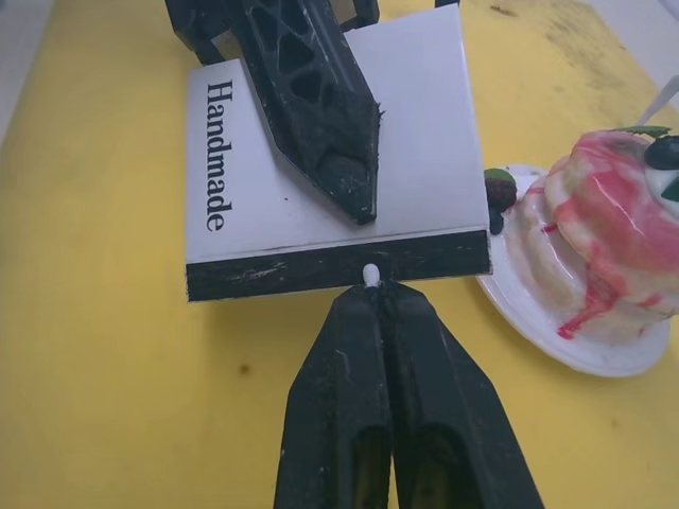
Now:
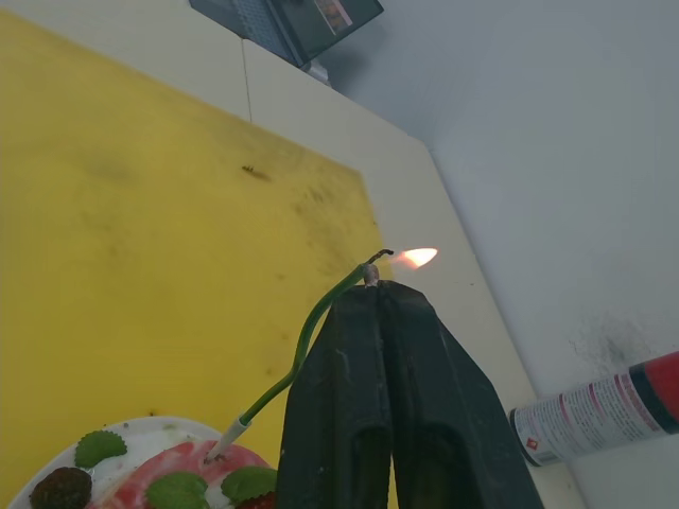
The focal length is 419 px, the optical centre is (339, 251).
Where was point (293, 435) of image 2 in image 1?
on the gripper
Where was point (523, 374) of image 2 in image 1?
out of view
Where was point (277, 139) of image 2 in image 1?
out of view
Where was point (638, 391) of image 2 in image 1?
out of view
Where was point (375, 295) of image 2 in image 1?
on the gripper
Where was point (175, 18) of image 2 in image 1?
out of view
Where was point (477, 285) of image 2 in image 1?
out of view
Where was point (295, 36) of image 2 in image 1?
out of view
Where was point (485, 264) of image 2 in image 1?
out of view
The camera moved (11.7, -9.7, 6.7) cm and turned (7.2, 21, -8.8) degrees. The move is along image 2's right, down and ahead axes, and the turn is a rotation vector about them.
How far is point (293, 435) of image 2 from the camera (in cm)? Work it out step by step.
Same point in image 1: it moves with the camera, so can't triangulate
Depth by eye ≈ 6.1 cm
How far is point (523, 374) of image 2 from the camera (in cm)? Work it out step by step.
Same point in image 1: out of view, so can't triangulate
Depth by eye ≈ 59.5 cm
